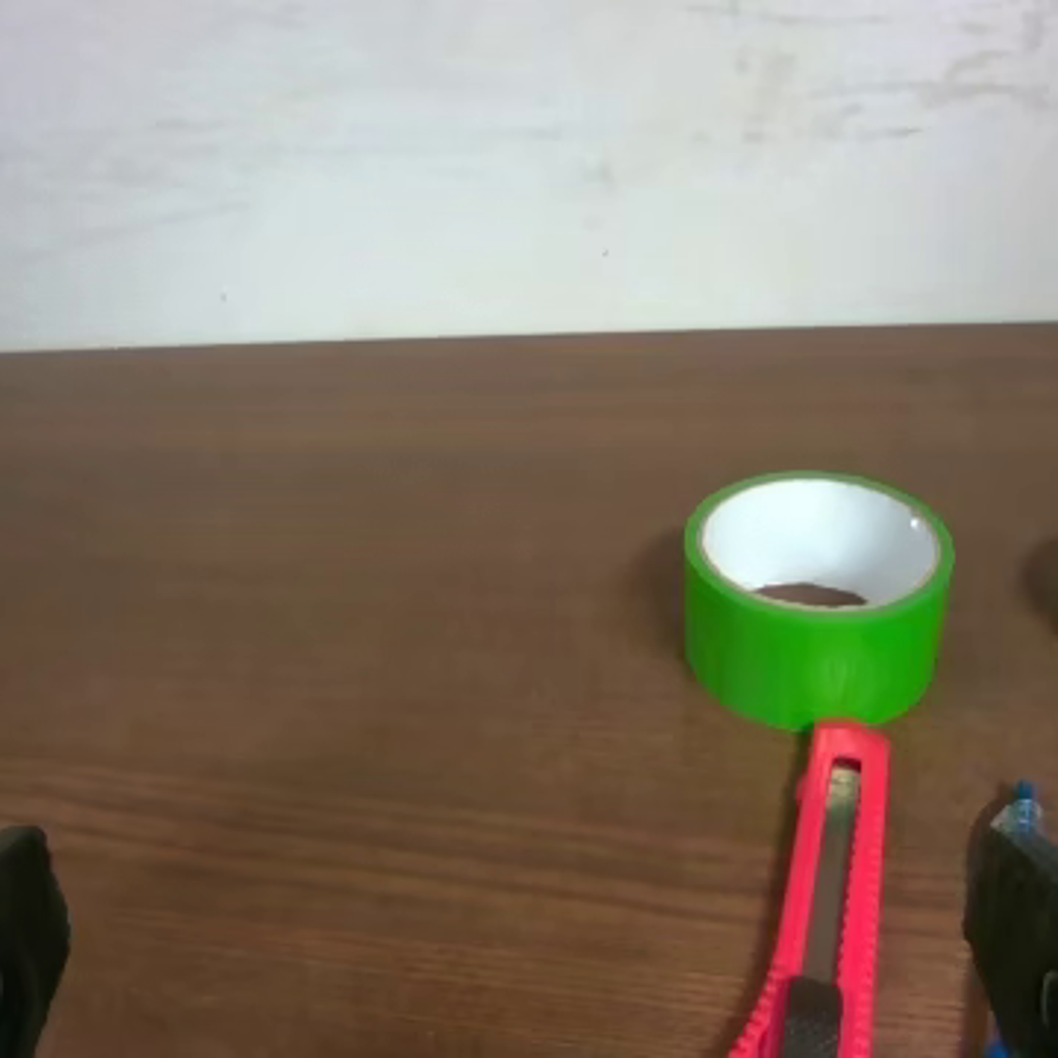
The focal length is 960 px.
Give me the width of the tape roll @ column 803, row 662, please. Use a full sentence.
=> The span of the tape roll @ column 803, row 662 from edge to edge is 8.2 centimetres.
